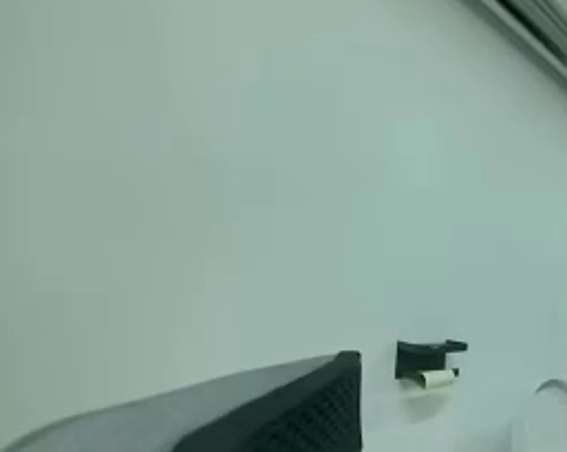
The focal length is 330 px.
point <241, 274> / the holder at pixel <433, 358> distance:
50.9 centimeters
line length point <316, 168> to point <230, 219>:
23.9 centimeters
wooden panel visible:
false
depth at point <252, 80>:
82.6 centimeters
